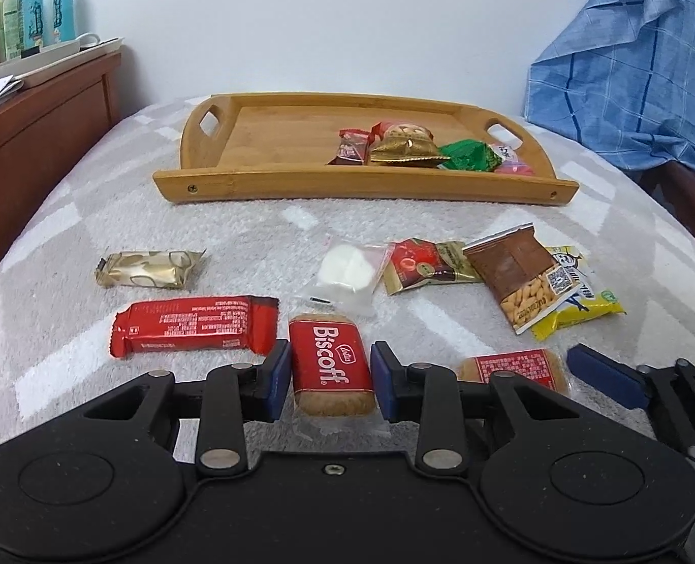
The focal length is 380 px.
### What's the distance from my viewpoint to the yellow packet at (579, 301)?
Somewhere near 0.213 metres.

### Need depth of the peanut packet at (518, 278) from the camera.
Roughly 0.222 metres.

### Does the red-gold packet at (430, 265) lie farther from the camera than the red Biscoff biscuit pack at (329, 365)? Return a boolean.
True

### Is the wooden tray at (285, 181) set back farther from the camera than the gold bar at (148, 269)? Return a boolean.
True

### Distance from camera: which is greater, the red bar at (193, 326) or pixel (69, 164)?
My answer is pixel (69, 164).

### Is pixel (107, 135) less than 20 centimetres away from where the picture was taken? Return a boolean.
False

